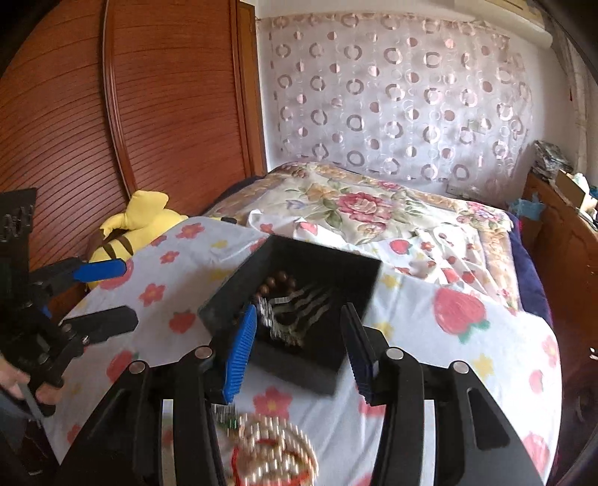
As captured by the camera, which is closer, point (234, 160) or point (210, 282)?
point (210, 282)

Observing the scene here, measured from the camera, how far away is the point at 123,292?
0.269 meters

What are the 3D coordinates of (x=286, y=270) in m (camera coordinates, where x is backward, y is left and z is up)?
(-0.267, 0.014, -0.022)

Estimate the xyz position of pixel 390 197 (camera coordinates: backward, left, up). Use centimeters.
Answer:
(-105.4, -45.4, 27.2)

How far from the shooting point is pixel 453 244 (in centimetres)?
73.3

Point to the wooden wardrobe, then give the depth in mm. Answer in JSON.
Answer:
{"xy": [157, 111], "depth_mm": 639}

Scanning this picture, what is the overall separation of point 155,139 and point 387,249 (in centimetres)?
95.0

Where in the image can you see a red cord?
(235, 462)

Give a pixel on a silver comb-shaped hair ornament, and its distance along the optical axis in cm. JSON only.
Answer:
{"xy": [299, 312], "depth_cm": 22.5}

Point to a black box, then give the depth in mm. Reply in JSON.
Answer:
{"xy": [332, 378], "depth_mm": 129}

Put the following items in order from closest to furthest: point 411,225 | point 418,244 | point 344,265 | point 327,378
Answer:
point 327,378 < point 344,265 < point 418,244 < point 411,225

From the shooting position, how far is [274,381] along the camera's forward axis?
0.592 feet

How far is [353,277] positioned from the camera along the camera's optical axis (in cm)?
23.0

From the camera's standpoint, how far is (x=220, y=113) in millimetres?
936

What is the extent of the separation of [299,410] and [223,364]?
0.418 ft

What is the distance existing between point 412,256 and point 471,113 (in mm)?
1483

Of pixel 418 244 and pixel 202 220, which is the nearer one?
pixel 202 220

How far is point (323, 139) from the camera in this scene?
73.54 inches

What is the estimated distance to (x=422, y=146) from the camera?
4.943ft

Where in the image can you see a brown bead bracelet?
[278, 280]

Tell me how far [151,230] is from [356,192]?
0.913 m

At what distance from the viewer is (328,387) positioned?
0.472ft
